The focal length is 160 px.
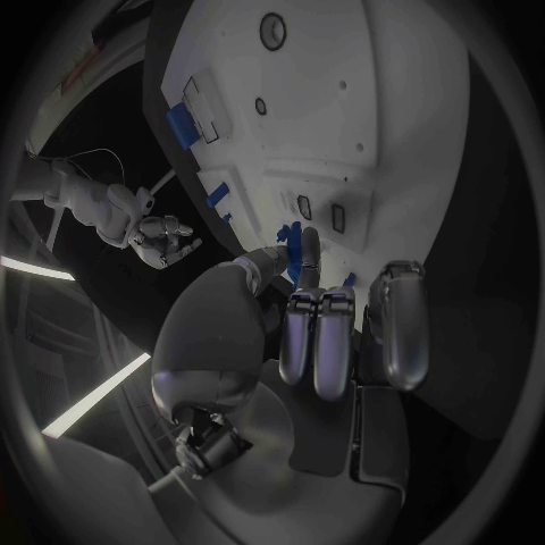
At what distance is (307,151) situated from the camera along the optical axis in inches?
3.91

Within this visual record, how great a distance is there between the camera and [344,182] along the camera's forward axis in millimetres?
102

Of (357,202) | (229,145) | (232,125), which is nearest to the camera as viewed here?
(357,202)

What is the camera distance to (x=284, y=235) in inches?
7.93

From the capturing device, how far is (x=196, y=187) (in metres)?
0.400

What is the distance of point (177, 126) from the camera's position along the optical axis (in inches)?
6.23

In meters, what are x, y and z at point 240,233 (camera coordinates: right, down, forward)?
(-0.086, -0.078, 0.360)

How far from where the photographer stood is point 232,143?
162mm

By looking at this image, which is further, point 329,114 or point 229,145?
point 229,145

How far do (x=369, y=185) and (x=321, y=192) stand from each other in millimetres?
39

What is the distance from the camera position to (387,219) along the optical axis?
0.308ft

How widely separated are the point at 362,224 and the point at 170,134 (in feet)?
1.511

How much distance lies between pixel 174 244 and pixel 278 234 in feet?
0.902

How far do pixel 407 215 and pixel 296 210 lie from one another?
0.341 feet

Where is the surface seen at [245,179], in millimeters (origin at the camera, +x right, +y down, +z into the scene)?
(-42, -105, 196)

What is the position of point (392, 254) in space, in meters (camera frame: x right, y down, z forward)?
(0.100, -0.013, 0.108)

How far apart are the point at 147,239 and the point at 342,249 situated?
38.9 centimetres

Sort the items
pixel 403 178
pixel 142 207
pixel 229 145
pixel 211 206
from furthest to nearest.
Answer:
1. pixel 142 207
2. pixel 211 206
3. pixel 229 145
4. pixel 403 178

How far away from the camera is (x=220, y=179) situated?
218 mm

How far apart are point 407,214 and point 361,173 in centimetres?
4.0

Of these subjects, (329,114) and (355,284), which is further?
(355,284)

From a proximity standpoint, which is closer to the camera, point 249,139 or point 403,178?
point 403,178

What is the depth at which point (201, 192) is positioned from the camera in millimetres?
396
